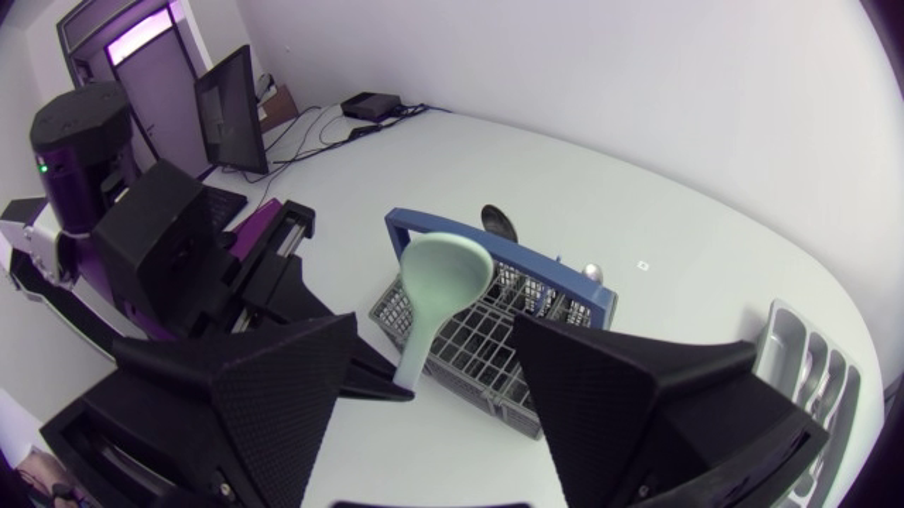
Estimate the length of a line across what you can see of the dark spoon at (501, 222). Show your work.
True size ≈ 3.2 cm
Edges: (480, 213), (515, 229)
Apparent size = √((515 − 480)² + (229 − 213)²) = 38 px
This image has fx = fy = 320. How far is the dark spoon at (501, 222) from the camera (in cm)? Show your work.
Depth = focal length × true size / apparent size = 320 × 3.2 / 38 = 26.9 cm
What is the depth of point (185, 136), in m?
2.785
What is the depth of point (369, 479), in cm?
29.8
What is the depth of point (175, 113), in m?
2.577
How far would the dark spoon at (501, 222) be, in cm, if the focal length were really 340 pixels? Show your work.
Depth = focal length × true size / apparent size = 340 × 3.2 / 38 = 28.6 cm
